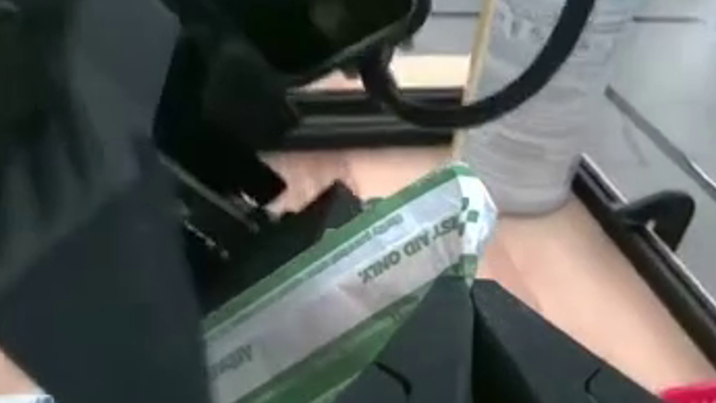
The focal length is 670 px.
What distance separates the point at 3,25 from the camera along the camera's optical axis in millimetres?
108

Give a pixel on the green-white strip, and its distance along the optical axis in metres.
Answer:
(343, 302), 0.106 metres

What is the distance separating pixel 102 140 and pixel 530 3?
400 millimetres

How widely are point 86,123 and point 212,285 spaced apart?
64 millimetres

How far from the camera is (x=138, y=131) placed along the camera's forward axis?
0.110 meters

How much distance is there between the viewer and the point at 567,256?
1.687ft

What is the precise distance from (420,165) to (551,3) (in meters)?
0.194

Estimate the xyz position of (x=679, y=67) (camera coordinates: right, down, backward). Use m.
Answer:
(1.445, -0.601, -2.918)

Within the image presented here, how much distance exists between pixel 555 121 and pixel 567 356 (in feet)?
1.450

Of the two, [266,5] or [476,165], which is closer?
[266,5]

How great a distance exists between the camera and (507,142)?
0.512m

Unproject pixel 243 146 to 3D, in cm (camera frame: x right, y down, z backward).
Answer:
(-2.9, -1.4, -17.7)

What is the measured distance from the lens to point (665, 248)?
509 millimetres

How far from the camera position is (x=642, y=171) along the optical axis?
2209 millimetres

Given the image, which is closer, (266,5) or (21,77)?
(21,77)

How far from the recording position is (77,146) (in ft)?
0.343

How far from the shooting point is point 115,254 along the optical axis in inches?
3.82

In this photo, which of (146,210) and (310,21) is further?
(310,21)
